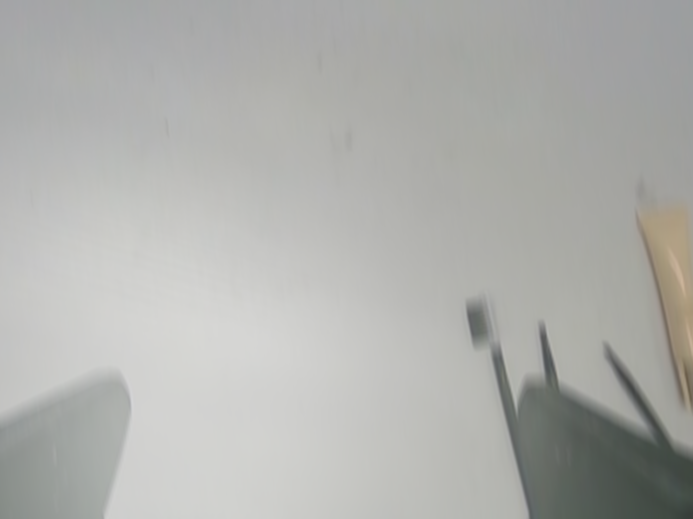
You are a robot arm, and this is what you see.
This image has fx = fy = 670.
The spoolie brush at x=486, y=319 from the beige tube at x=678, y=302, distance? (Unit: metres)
0.130
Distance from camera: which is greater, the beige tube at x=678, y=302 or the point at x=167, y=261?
beige tube at x=678, y=302
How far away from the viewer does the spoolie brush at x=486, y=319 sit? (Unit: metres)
0.375
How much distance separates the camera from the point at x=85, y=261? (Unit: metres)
0.320
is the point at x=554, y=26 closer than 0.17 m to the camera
no
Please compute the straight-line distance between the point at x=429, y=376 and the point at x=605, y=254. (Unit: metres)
0.135
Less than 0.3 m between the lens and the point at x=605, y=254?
no
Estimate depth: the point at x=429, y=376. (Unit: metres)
0.363
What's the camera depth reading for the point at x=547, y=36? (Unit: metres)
0.403
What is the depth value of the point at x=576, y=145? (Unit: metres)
0.402
